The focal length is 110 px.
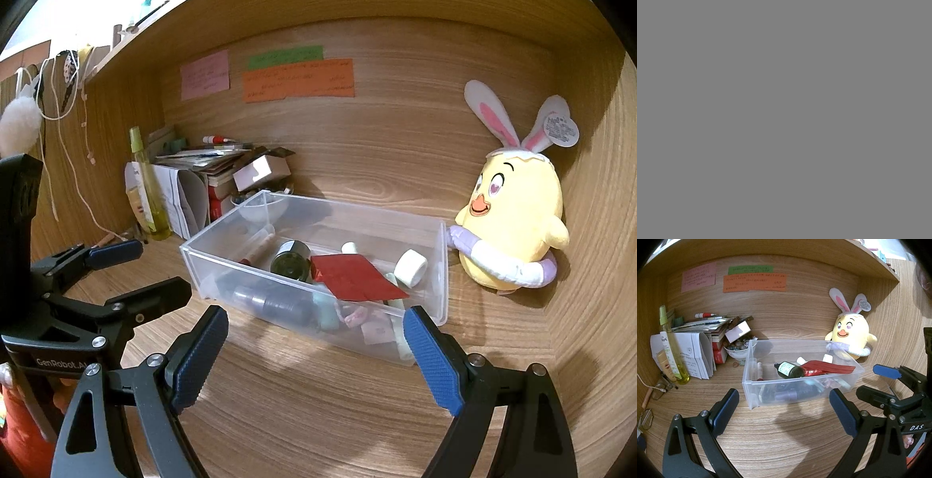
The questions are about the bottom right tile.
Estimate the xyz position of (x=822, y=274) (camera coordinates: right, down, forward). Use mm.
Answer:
(140, -306, 315)

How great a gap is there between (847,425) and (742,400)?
0.689 feet

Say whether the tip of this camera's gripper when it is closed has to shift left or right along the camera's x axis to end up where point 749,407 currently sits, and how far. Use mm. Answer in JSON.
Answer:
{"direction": "left", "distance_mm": 69}

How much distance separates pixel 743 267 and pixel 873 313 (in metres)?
0.488

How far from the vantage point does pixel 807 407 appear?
0.712 ft

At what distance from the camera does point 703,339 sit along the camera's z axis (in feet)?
0.712

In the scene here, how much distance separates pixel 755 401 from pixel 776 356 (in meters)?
0.166

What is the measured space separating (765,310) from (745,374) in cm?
25.8

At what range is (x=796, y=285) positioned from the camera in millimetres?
327

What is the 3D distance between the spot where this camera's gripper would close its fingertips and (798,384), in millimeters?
64

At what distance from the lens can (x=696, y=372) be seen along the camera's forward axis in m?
0.238

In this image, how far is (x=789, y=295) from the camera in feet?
1.126

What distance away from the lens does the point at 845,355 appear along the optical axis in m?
0.286

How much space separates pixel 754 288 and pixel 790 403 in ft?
1.137

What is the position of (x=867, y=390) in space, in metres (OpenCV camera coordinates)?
(0.094, 0.036, 0.098)

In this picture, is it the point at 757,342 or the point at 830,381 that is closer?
the point at 830,381

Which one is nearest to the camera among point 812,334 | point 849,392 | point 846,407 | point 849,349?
point 846,407

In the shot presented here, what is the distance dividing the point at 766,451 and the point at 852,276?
0.618 meters

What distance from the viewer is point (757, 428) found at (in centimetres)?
17.1

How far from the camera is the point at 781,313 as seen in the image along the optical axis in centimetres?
37.2

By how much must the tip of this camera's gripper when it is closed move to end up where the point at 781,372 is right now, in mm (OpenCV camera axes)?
(-6, -1, 126)

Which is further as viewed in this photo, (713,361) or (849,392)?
(713,361)

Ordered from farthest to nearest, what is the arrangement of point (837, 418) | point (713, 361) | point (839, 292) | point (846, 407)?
point (839, 292) → point (713, 361) → point (837, 418) → point (846, 407)

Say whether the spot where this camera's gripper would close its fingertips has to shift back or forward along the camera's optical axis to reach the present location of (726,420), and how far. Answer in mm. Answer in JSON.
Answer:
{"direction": "back", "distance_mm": 58}

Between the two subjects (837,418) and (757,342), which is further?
(757,342)

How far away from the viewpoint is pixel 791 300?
35.4 centimetres

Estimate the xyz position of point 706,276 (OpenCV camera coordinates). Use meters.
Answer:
(-0.259, -0.269, 0.234)
